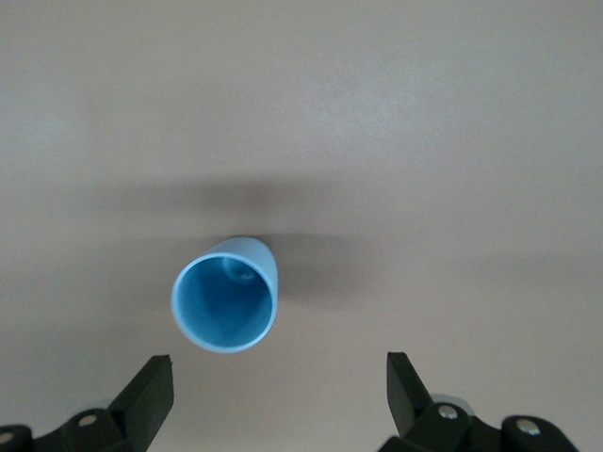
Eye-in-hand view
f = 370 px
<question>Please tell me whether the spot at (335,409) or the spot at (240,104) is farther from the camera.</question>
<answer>spot at (335,409)</answer>
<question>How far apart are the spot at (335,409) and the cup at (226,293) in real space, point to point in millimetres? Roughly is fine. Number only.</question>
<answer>185</answer>
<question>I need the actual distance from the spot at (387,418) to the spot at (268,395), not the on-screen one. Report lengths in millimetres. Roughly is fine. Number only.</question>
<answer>137</answer>
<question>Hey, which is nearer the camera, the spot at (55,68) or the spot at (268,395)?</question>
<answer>spot at (55,68)</answer>
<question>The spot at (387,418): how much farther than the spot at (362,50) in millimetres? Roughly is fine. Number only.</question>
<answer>81</answer>
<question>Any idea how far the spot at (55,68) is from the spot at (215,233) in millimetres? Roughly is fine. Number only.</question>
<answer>212</answer>
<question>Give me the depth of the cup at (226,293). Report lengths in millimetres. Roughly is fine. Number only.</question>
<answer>355</answer>
